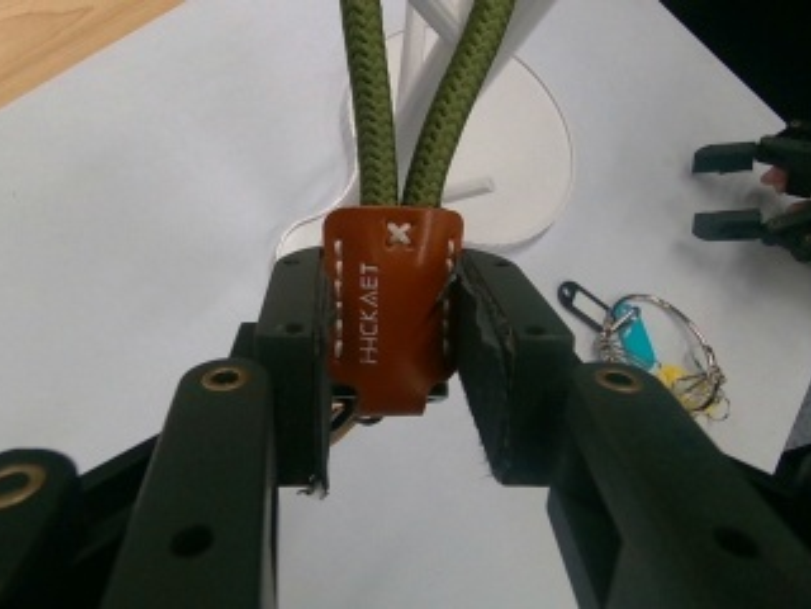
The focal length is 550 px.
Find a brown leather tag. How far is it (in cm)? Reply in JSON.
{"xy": [391, 247], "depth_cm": 9.8}
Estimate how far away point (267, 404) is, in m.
0.071
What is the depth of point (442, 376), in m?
0.104
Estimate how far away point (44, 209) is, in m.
0.284
